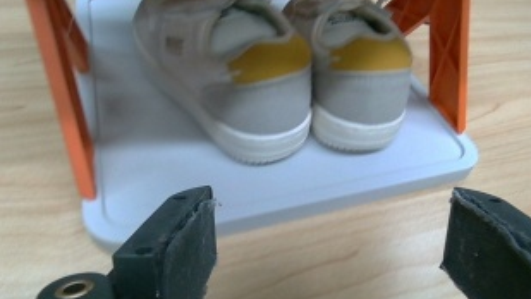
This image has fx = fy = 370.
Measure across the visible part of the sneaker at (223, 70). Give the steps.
Actual size ≈ 7.7 cm
Edge pixels: (185, 108), (280, 14)
Size in the image = √((280 − 185)² + (108 − 14)²) = 134 px
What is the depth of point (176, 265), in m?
0.071
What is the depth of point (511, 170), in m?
0.261
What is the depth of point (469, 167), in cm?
24.0
